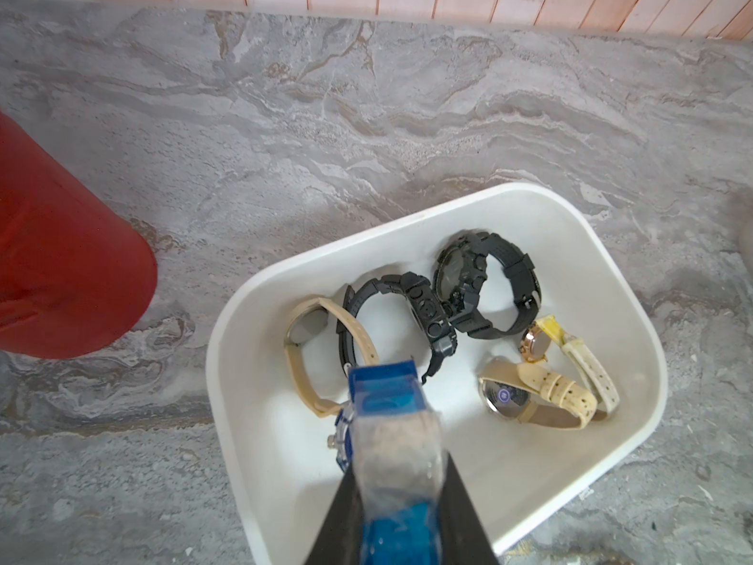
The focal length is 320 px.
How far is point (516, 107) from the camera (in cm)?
33.1
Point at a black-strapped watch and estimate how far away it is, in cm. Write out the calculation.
Position in the image: (458, 280)
Opposite edges: (487, 232), (487, 339)
Size in pixels = 339 - 232 = 107 px
Actual size ~ 7.0 cm
Distance = focal length * actual size / size in pixels = 320 * 7.0 / 107 = 20.9 cm
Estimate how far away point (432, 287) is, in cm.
21.3
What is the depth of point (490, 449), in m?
0.21
